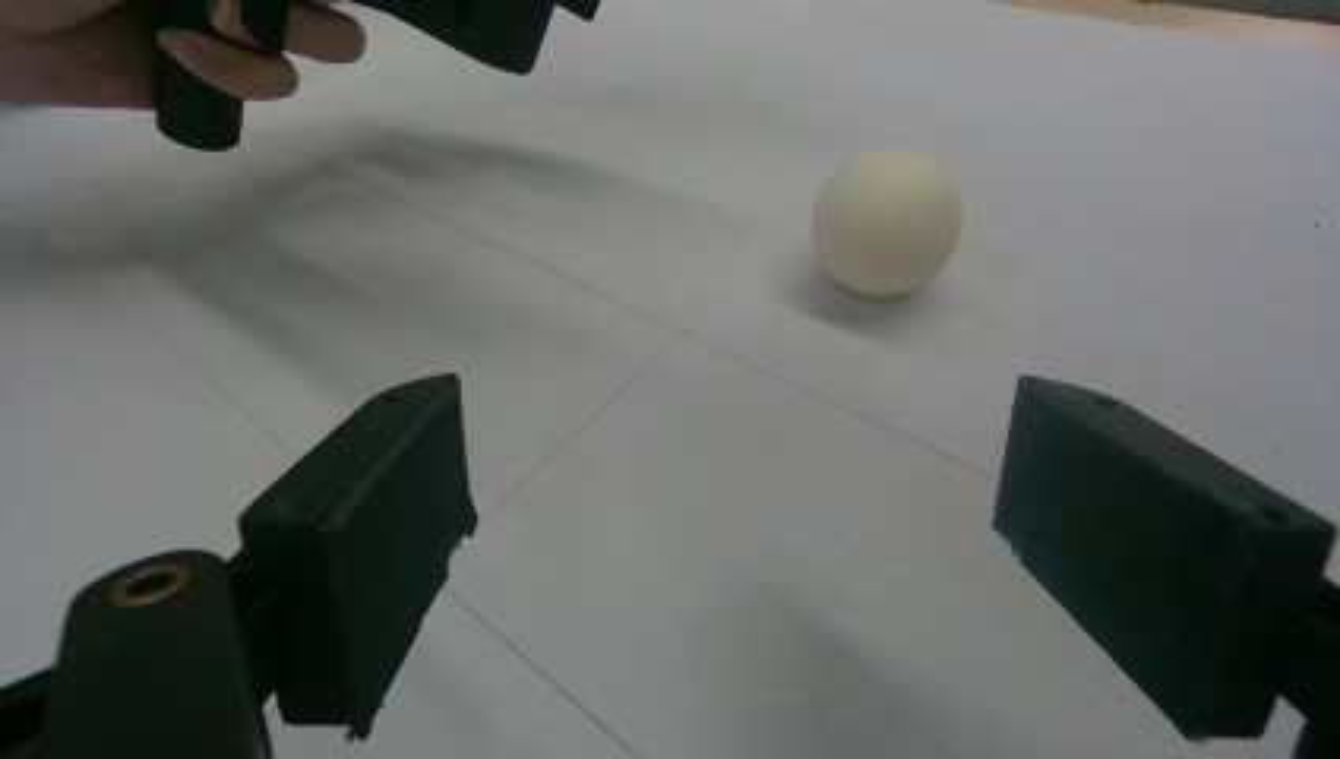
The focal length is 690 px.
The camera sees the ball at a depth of 175 mm.
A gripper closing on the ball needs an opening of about 38 mm.
